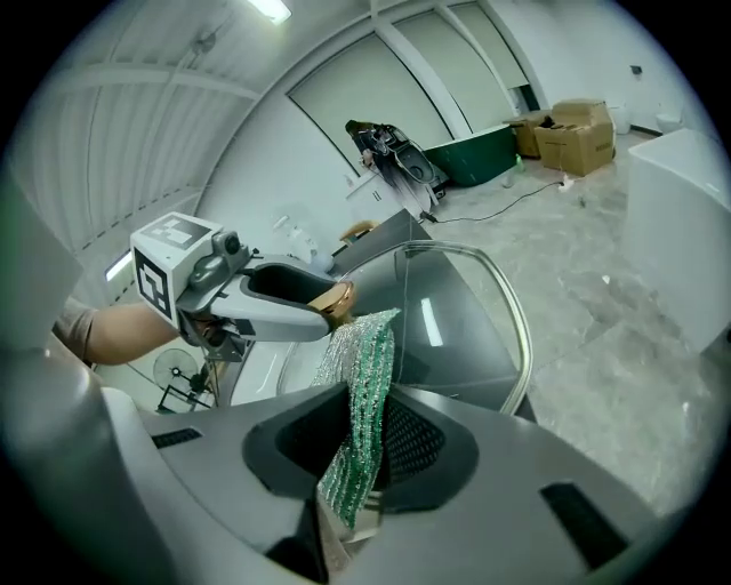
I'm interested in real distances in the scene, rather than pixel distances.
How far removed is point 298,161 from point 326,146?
46.7 cm

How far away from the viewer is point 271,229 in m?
2.734

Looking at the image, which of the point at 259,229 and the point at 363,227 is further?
the point at 259,229

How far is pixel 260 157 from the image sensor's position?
1.972 m

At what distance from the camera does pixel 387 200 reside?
2.068 m

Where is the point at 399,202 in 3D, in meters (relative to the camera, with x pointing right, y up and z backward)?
(0.413, 1.201, -1.999)

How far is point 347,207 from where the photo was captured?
8.418ft

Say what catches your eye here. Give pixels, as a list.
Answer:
- green scrub cloth (366, 355)

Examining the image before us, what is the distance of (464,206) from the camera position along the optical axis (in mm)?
1657

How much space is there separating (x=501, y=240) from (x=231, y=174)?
12.456 ft

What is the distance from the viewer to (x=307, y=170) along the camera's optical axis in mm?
2187

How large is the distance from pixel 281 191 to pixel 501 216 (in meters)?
2.975

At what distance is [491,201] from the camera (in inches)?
55.20

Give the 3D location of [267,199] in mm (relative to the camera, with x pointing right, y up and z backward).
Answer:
(-1644, 1638, -2410)

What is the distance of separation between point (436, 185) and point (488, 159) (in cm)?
79.2

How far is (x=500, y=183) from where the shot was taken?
1475mm

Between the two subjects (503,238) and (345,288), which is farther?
(503,238)

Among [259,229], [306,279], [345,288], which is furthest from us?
[259,229]
